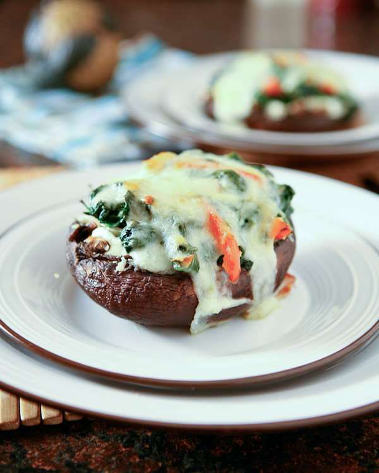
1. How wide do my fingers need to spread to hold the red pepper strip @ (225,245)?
Approximately 0.8 centimetres.
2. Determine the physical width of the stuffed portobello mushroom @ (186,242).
Approximately 9.4 centimetres.
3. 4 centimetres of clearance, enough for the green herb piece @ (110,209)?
Yes.
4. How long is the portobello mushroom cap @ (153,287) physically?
Approximately 8.4 centimetres.
